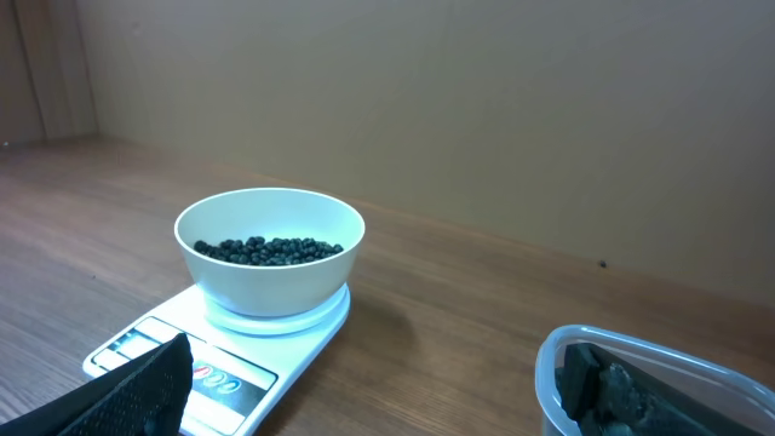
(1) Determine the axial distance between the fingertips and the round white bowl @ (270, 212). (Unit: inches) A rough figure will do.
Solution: 13 inches
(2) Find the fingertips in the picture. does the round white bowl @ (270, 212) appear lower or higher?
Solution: higher
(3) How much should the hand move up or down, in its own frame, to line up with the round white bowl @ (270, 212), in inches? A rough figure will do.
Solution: down by 4 inches
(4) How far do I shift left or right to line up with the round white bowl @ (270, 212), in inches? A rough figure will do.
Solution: left by 5 inches
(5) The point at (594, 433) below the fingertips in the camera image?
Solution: yes
